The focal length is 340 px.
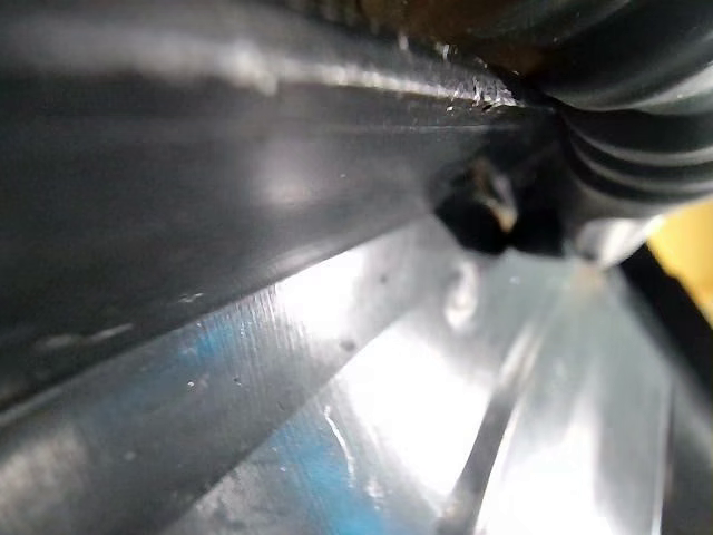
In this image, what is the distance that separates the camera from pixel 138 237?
0.035 m

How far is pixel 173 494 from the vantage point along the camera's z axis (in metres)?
0.044

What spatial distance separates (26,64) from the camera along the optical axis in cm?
1.9

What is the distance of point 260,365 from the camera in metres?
0.056

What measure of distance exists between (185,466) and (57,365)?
0.021m

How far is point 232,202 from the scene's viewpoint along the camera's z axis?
0.039 meters

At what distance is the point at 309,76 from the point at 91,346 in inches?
1.70

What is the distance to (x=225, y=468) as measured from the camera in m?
0.048

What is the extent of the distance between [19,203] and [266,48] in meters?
0.023

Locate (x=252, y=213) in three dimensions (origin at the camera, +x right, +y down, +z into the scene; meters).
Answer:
(-0.014, -0.008, 0.042)

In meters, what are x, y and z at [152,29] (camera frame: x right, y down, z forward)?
(-0.014, -0.016, 0.022)

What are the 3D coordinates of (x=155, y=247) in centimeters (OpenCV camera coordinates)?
(-2.4, -0.3, 3.8)

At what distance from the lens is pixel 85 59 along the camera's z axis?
0.069 feet

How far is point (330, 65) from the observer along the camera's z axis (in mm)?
32

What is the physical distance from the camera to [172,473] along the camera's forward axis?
44mm

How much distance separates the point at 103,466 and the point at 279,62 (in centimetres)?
5.0
